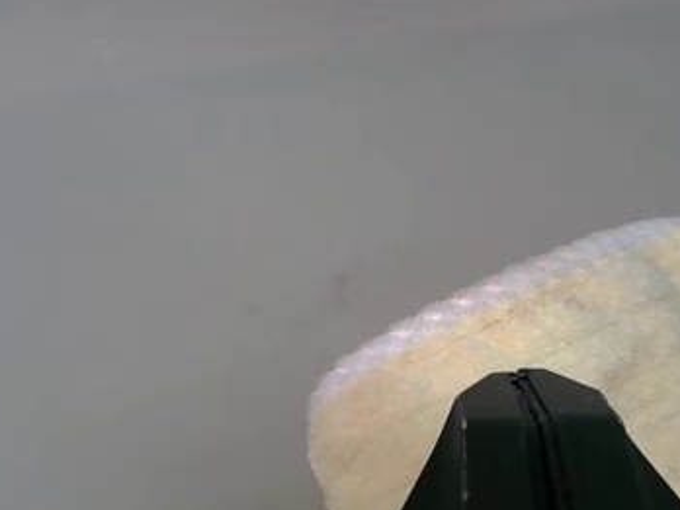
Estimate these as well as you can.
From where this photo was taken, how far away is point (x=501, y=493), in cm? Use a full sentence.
Relative to the camera, point (x=501, y=493) sits at a depth of 6.5 centimeters.

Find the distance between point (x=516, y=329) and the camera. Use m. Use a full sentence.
The distance between the lens and point (x=516, y=329) is 0.147 meters.

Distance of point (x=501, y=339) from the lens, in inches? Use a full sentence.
From the lens, point (x=501, y=339) is about 5.8 inches away.

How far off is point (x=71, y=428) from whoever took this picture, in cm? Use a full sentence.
Point (x=71, y=428) appears at a camera distance of 20.7 centimeters.

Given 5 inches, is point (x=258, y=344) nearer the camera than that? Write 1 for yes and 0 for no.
0

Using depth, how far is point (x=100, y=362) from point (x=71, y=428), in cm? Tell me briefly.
Straight-line distance, point (x=100, y=362) to point (x=71, y=428): 2.6 centimeters.

